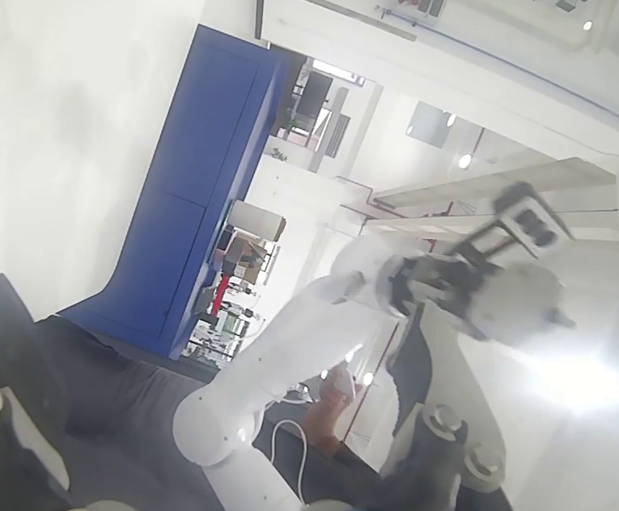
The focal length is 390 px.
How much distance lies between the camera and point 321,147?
24.767 feet

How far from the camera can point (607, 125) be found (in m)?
5.170

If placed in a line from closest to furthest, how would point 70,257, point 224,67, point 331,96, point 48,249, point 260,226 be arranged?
point 48,249
point 70,257
point 224,67
point 260,226
point 331,96

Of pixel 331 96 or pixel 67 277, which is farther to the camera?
pixel 331 96

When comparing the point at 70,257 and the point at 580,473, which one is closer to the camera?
the point at 70,257

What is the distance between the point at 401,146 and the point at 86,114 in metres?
7.761

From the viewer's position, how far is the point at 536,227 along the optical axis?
0.377 meters

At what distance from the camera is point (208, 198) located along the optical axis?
2.415 feet

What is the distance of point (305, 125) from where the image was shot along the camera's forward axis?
717.5 cm

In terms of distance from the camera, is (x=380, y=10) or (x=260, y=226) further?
(x=380, y=10)

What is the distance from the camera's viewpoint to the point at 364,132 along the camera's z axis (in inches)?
296.11

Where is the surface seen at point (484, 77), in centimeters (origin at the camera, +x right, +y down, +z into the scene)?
(200.4, -206.2, 508.7)

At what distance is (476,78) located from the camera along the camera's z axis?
5.144 metres

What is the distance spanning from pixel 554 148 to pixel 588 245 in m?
1.385

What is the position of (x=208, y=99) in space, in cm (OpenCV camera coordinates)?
(-18.6, -29.2, 72.1)

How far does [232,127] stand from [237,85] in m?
0.076

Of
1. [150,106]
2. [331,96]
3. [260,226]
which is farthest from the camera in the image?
[331,96]

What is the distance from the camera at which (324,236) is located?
799.2cm

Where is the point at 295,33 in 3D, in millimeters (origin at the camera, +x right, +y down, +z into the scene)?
(-185, -2886, 5295)

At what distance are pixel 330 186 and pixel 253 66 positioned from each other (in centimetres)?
717.8

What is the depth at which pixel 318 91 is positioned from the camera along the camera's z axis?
273.35 inches

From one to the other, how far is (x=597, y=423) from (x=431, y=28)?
15.597 ft

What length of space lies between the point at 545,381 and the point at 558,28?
4162 mm
